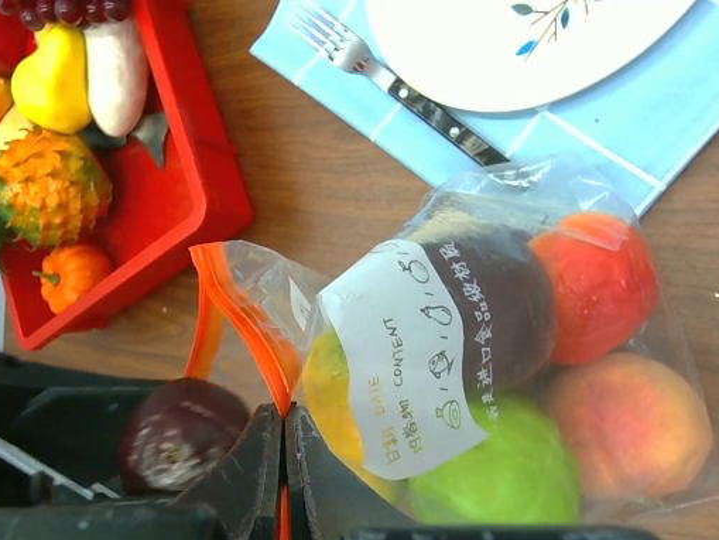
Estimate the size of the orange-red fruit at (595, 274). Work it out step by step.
Actual size ≈ 6.5 cm
Opposite edges: (583, 212), (610, 349)
Apparent size = √((610 - 583)² + (349 - 212)²) = 140 px
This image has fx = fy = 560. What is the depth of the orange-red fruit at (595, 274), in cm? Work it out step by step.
Distance from the camera = focal length · actual size / apparent size = 560 · 6.5 / 140 = 26.0 cm
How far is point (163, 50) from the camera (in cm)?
40.8
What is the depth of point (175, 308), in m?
0.530
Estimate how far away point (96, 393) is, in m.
0.208
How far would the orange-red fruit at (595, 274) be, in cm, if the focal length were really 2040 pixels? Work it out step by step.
Distance from the camera = focal length · actual size / apparent size = 2040 · 6.5 / 140 = 94.7 cm
